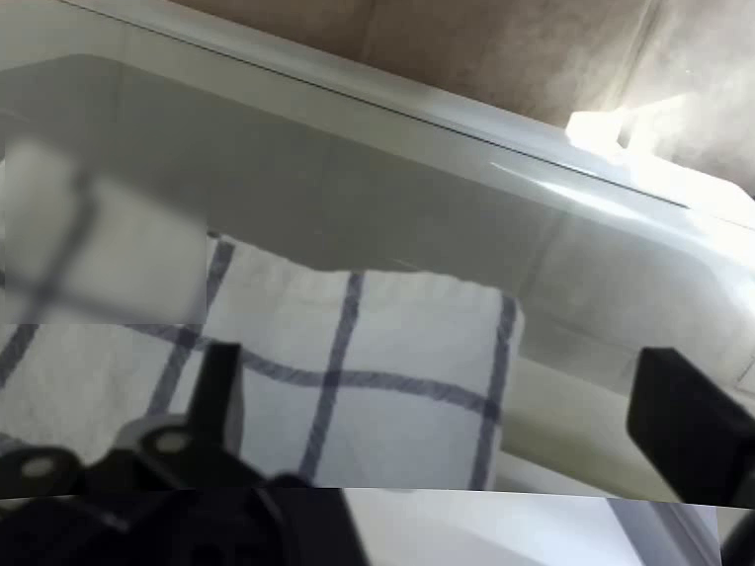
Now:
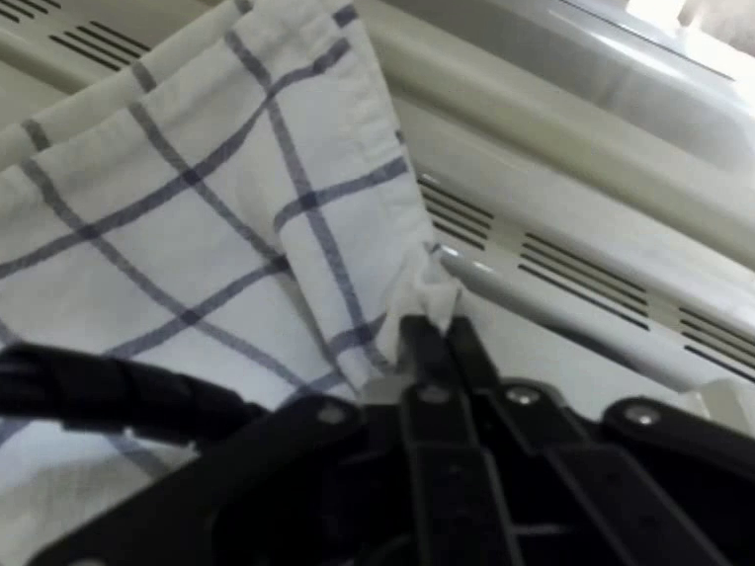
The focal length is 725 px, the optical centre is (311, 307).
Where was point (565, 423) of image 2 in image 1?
on the gripper
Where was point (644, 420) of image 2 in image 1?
on the gripper
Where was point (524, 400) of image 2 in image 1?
moved
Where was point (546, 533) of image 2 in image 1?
on the gripper
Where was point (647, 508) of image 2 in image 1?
on the gripper
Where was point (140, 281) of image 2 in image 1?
out of view
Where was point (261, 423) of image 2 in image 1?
on the gripper
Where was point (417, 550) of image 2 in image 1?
on the gripper
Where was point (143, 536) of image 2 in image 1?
on the gripper
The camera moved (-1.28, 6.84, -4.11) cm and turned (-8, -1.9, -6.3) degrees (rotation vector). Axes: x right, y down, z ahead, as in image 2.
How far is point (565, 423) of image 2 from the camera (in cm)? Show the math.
Match in image 1: it moves with the camera, so can't triangulate
Depth by eye ≈ 11.8 cm
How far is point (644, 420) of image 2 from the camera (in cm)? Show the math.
Match in image 1: it moves with the camera, so can't triangulate
Depth by eye ≈ 13.0 cm
